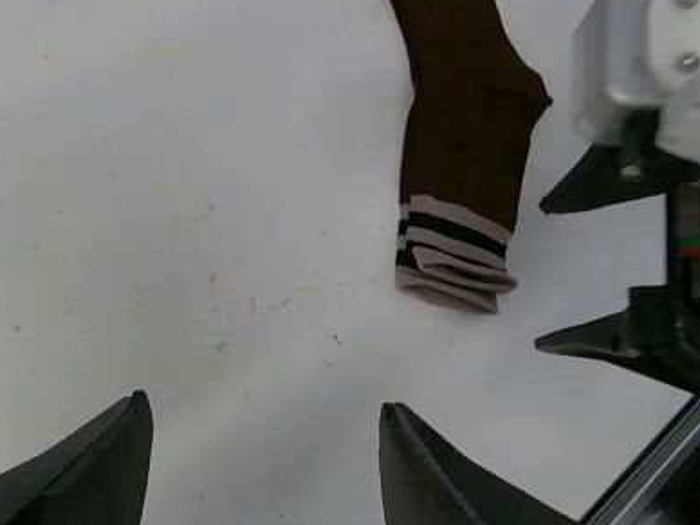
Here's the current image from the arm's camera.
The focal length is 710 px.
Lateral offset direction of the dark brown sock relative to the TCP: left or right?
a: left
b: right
b
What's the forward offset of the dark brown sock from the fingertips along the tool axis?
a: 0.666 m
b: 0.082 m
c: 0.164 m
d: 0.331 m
d
